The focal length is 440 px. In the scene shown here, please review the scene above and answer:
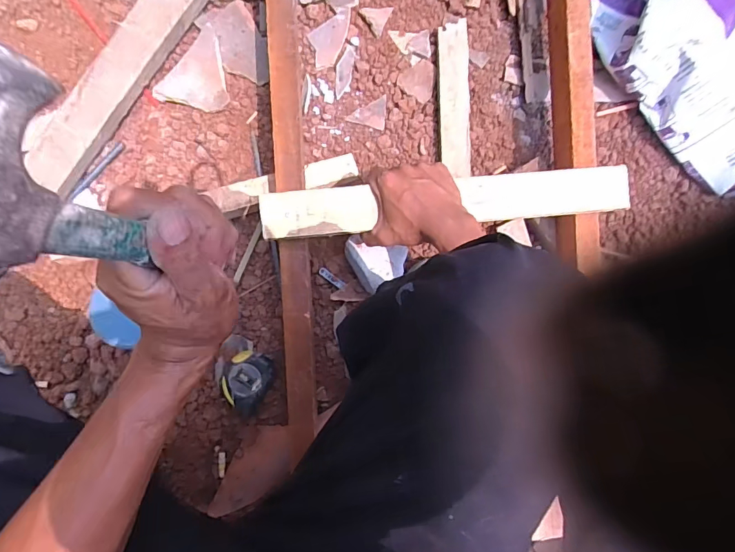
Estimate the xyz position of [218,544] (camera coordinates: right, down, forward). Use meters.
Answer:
(-0.118, 0.214, 0.347)

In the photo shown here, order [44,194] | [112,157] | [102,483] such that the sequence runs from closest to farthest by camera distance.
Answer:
[44,194] → [102,483] → [112,157]

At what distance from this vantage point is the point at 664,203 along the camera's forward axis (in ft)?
2.269

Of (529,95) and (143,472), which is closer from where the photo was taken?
(143,472)

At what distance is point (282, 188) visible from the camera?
556 millimetres

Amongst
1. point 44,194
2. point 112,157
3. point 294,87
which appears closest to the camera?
point 44,194

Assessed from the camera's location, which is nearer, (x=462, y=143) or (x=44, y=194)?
(x=44, y=194)

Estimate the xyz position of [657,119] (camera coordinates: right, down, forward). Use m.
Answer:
(0.432, -0.234, 0.649)

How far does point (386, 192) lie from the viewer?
1.640 feet

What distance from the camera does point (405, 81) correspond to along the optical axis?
663 millimetres

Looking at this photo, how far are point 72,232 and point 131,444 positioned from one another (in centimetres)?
16.1

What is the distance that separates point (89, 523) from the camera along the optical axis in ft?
0.809

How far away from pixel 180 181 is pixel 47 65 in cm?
24.4

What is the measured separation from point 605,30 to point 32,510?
83.7 centimetres

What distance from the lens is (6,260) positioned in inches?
5.14

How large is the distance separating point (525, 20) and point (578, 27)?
105mm

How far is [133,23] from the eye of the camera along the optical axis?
58.3 centimetres

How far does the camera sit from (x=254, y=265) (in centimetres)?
65.3

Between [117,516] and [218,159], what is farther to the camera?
[218,159]

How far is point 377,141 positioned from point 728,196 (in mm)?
573

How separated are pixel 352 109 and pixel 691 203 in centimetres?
55.2

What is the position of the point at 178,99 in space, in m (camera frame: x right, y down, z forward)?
(-0.274, -0.257, 0.632)

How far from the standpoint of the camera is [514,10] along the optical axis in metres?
0.666
